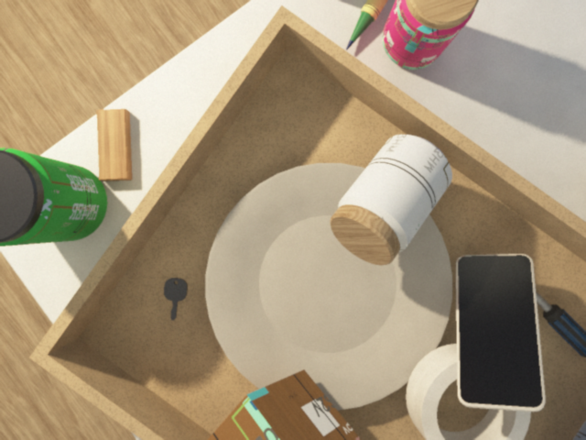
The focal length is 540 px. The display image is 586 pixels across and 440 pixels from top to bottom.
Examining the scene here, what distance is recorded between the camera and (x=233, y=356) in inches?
21.47

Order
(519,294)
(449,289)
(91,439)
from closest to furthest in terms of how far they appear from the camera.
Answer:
(519,294) < (449,289) < (91,439)

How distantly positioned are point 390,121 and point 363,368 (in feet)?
0.843

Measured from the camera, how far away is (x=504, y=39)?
0.569 m

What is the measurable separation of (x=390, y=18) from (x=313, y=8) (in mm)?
97

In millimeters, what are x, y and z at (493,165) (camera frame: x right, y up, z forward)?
(184, 50, 494)

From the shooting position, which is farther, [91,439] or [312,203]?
[91,439]

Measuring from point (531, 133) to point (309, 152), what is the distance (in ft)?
0.772

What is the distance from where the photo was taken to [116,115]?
0.558 metres

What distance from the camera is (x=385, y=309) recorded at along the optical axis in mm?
562

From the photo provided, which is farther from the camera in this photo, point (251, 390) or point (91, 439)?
point (91, 439)

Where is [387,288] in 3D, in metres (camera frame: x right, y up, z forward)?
(0.099, -0.071, 0.563)

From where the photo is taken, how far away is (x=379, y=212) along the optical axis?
45.1 cm

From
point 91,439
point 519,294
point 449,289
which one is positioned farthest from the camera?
point 91,439

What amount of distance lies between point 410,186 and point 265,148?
174mm

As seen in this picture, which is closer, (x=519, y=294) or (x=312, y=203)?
(x=519, y=294)

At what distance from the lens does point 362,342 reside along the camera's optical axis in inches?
22.15

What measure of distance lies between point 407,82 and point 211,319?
1.050ft

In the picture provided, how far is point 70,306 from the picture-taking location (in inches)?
19.61

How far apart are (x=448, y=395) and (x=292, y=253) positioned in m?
0.221

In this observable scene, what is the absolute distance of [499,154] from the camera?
56.9 cm

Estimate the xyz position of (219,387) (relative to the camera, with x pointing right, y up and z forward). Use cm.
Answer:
(-7.8, -17.6, 56.8)

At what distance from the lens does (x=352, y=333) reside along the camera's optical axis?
56.3 cm
